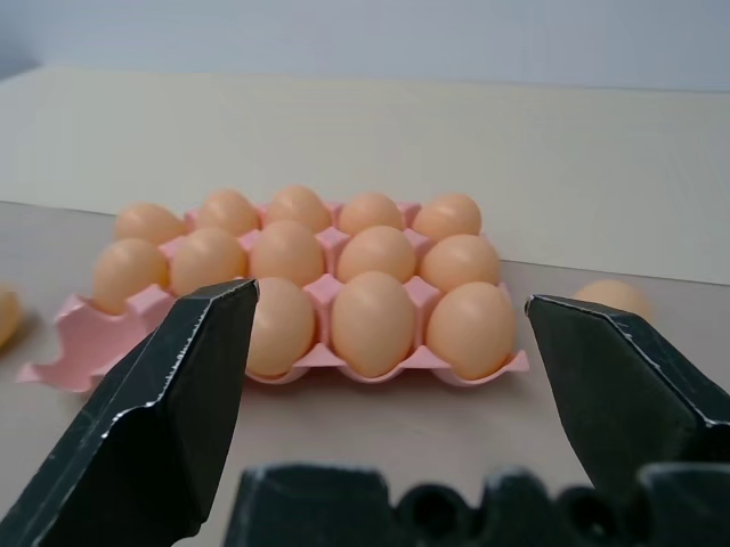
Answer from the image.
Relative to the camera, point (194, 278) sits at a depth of 23.5 centimetres.
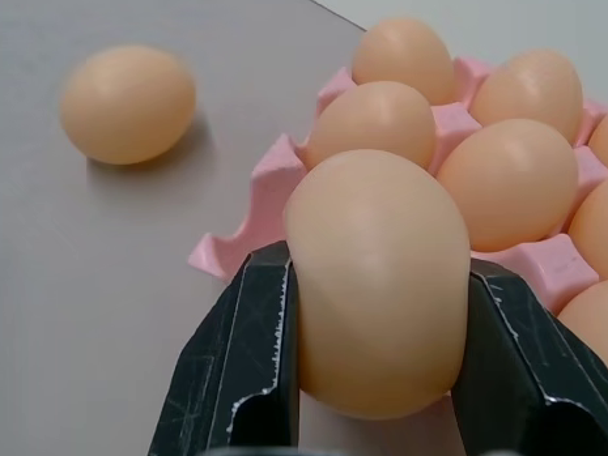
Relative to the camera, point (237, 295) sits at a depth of 7.7 centimetres.
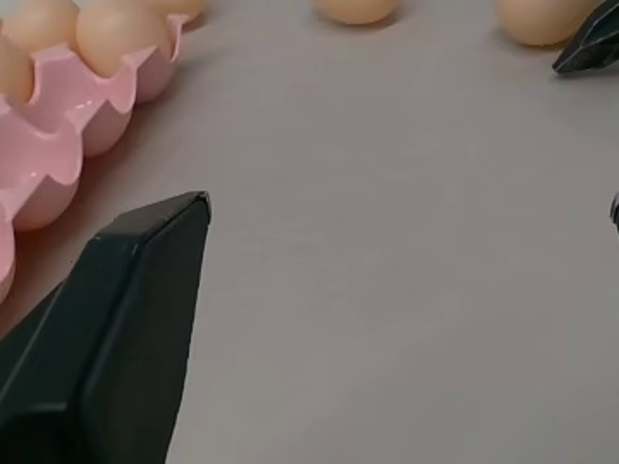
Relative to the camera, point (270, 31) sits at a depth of 35.1 centimetres.
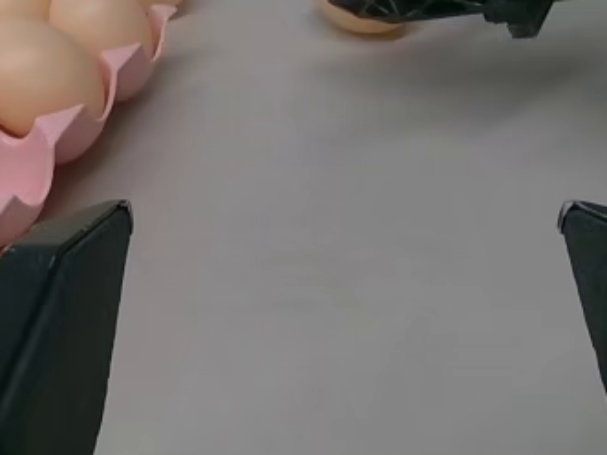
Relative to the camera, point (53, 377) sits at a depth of 7.0 centimetres.
